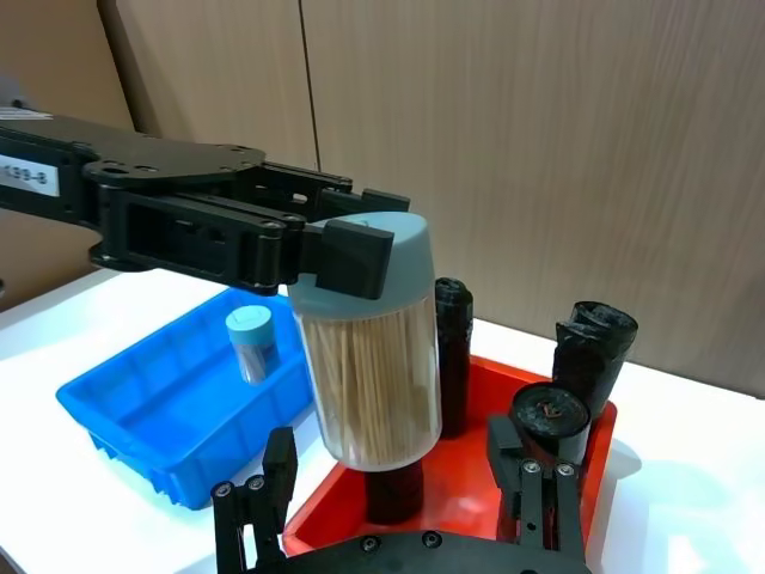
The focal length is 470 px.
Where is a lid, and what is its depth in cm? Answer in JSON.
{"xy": [251, 325], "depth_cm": 50.1}
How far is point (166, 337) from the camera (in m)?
0.53
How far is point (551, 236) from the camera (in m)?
0.54
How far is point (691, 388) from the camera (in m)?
0.51
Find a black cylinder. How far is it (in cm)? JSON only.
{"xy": [452, 295], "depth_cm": 39.4}
